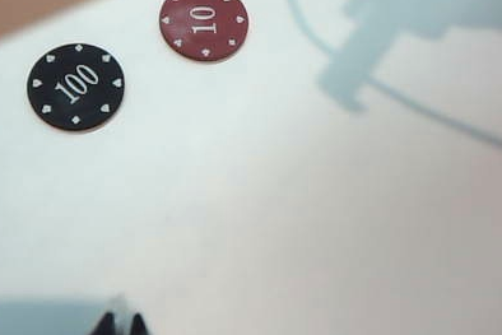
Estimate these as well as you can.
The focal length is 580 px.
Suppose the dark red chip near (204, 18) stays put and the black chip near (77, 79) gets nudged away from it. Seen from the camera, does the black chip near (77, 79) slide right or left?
left
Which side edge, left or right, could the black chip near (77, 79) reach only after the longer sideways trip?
right
